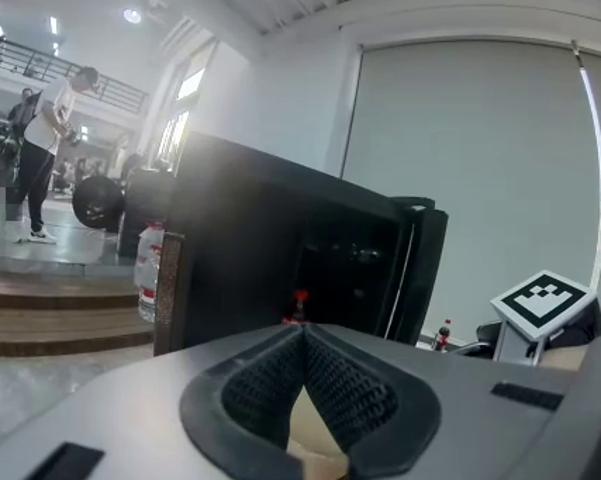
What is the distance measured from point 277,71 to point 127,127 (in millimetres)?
6322

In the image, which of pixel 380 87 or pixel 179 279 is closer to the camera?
pixel 179 279

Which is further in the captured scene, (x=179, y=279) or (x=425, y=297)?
(x=425, y=297)

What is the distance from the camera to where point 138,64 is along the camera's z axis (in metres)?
4.575

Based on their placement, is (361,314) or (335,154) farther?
(335,154)

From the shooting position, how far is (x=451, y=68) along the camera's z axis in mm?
1242

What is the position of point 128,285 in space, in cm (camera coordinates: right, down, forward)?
(-156.4, 43.9, 164.3)

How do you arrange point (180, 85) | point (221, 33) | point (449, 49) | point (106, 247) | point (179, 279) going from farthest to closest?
point (180, 85), point (106, 247), point (221, 33), point (449, 49), point (179, 279)

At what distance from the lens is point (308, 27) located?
167.3 centimetres

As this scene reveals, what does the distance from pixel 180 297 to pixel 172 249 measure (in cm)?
6.3

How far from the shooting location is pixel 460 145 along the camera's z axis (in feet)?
4.118

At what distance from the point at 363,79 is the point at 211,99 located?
2.354 metres

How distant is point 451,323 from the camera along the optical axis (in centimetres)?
127.4

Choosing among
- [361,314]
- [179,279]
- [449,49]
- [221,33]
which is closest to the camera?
[179,279]

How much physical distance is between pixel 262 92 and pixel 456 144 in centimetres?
205.4

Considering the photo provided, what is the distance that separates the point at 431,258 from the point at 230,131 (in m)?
2.650

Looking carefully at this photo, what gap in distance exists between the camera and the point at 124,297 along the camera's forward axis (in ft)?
4.856

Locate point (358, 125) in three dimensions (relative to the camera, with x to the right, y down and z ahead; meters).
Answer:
(0.521, -1.023, 1.719)

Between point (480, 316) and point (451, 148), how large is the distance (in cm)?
122.0

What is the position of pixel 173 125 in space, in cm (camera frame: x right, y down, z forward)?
(-322.8, -282.9, 447.9)

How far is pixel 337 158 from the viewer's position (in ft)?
5.554

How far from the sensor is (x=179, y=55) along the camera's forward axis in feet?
16.551

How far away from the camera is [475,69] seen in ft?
3.701
